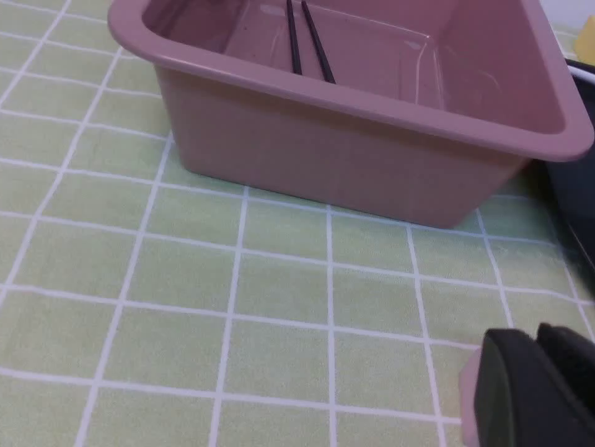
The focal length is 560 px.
> How far is the box located at [348, 136] from where the picture was taken?
~26.2 cm
> Length of the straight line joining pixel [124, 353] and the box located at [348, 136]?
~13.6 cm
> how far away is pixel [403, 176] from pixel [352, 382]
~10.6 cm
> Distance of pixel [49, 343] relative to pixel [5, 162]?
~11.2 cm
> Pixel [51, 285] further away than pixel [5, 162]? Write 1 for yes and 0 for no.
0
> Do you think pixel [403, 176] or pixel [352, 382] is closer to the camera?
pixel [352, 382]
> how far apart pixel [51, 285] and pixel [57, 27]
~21.9 cm
> Pixel [49, 343] is how far from the camera?
~22.7 cm
